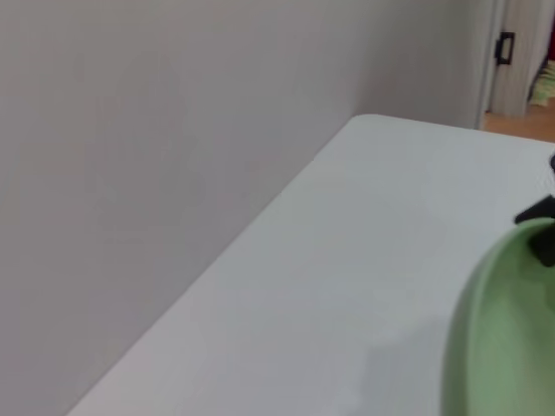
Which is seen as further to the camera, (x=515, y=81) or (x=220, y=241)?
(x=515, y=81)

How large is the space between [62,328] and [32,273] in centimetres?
5.2

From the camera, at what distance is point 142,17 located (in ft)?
1.31

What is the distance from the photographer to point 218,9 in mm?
469

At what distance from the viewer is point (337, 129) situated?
2.445ft

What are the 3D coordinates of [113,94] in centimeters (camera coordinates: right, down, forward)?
(-10.5, -7.2, 39.2)

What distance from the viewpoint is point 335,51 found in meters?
0.68

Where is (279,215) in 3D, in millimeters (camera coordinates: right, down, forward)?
(2, 8, 617)

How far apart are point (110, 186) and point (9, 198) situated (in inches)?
3.11

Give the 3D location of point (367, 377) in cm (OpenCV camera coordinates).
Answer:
(6.5, 12.3, 44.6)

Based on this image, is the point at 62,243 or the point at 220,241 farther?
the point at 220,241

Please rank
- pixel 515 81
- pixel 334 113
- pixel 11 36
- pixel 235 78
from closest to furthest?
pixel 11 36, pixel 235 78, pixel 334 113, pixel 515 81

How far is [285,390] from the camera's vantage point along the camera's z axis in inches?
17.29

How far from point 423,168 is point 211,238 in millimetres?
268

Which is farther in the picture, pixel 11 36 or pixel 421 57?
pixel 421 57

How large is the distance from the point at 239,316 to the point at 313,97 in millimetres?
270

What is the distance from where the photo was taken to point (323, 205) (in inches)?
24.77

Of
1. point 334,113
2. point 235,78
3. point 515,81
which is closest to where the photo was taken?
point 235,78

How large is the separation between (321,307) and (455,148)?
0.991 feet

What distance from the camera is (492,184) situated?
643 mm

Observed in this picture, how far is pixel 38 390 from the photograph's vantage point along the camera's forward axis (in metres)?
0.40

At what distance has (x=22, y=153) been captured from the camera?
341 millimetres

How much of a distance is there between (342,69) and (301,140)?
0.11 meters
